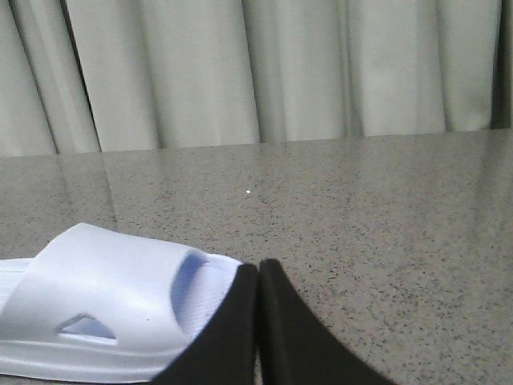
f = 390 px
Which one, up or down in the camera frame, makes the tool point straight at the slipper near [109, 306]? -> Down
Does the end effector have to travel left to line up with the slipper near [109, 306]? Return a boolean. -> True
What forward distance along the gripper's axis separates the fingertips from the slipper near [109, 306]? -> Roughly 7.2 centimeters
